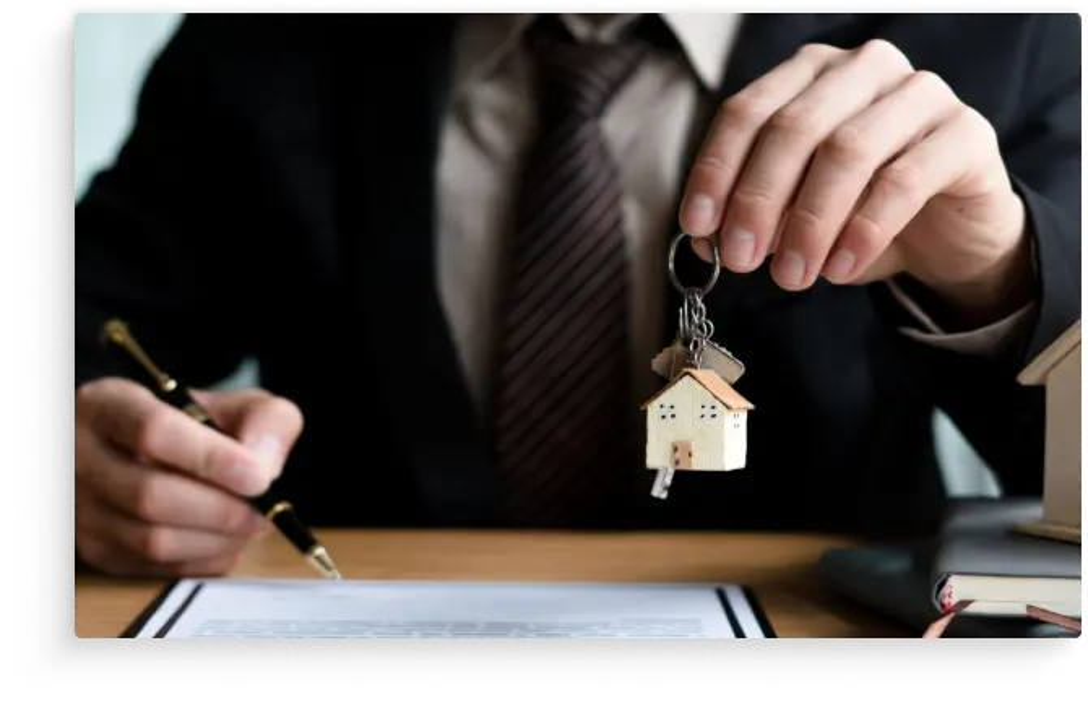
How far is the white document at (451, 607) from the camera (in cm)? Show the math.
Edge pixels: (153, 607), (756, 607)
Real span ≈ 29.6 cm
Apparent span = 756 − 153 = 603 px
Focal length ≈ 1210 px
Depth = focal length × real span ÷ apparent span = 1210 × 29.6 ÷ 603 = 59.4 cm
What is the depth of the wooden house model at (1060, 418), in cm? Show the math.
Edge pixels: (1076, 321), (1076, 543)
Real span ≈ 11.2 cm
Apparent span = 543 − 321 = 222 px
Depth = focal length × real span ÷ apparent span = 1210 × 11.2 ÷ 222 = 61.0 cm
